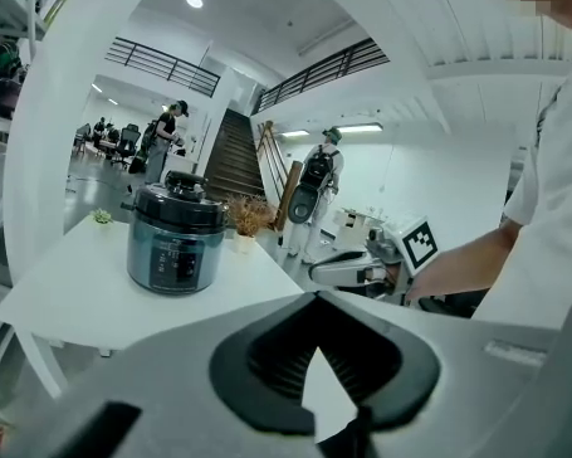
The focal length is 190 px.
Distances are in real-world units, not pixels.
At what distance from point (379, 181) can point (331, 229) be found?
1450 millimetres

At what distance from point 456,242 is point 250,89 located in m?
6.680

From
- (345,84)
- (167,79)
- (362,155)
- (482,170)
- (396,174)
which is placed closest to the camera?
(482,170)

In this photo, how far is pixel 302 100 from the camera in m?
3.440

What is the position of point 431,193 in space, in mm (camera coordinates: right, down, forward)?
(2291, -512, 2438)

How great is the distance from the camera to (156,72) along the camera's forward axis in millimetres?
4031

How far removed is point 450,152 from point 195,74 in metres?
6.979

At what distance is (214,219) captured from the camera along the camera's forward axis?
456 millimetres

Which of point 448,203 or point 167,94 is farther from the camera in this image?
point 167,94

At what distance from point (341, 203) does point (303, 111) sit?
2306 mm

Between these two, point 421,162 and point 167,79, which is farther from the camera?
point 167,79

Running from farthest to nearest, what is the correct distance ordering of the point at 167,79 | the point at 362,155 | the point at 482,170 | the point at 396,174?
the point at 167,79
the point at 362,155
the point at 396,174
the point at 482,170

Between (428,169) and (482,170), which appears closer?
(482,170)

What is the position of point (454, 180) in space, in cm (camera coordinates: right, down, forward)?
(252.9, -66.3, 214.4)

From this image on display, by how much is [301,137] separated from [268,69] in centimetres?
252.9

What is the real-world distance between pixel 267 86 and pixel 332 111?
121.76 inches

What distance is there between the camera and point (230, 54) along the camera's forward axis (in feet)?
14.174

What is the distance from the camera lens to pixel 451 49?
2.985ft

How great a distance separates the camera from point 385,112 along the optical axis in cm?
273.2

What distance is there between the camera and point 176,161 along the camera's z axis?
8.122 feet

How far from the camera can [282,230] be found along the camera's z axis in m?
3.623

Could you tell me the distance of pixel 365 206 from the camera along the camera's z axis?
3437 mm

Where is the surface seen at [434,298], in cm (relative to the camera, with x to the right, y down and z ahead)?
(164.2, 85.3, 174.7)
